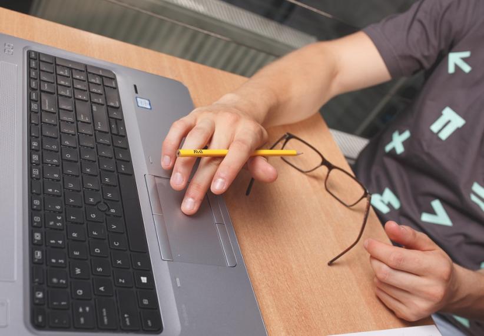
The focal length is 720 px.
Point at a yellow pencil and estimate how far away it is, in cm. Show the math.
Position in the image: (225, 152)
Opposite edges: (176, 153), (301, 153)
Size in pixels = 301 − 176 = 125 px
Real size ≈ 13.2 cm
Depth = focal length × real size / size in pixels = 720 × 13.2 / 125 = 76.0 cm
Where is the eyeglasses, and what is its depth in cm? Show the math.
Position in the image: (331, 181)
Opposite edges: (281, 136), (367, 219)
Size in pixels = √((367 − 281)² + (219 − 136)²) = 120 px
Real size ≈ 15.4 cm
Depth = focal length × real size / size in pixels = 720 × 15.4 / 120 = 92.4 cm
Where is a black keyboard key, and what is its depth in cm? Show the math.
Position in the image: (132, 214)
Opposite edges: (125, 175), (139, 251)
Size in pixels = √((139 − 125)² + (251 − 175)²) = 77 px
Real size ≈ 7.7 cm
Depth = focal length × real size / size in pixels = 720 × 7.7 / 77 = 72.0 cm
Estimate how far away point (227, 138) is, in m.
0.80
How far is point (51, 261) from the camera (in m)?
0.64
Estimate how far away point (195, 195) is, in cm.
75.8
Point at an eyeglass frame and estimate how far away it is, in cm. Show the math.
Position in the image: (329, 169)
Opposite edges: (281, 137), (364, 226)
Size in pixels = √((364 − 281)² + (226 − 137)²) = 122 px
Real size ≈ 15.2 cm
Depth = focal length × real size / size in pixels = 720 × 15.2 / 122 = 89.7 cm
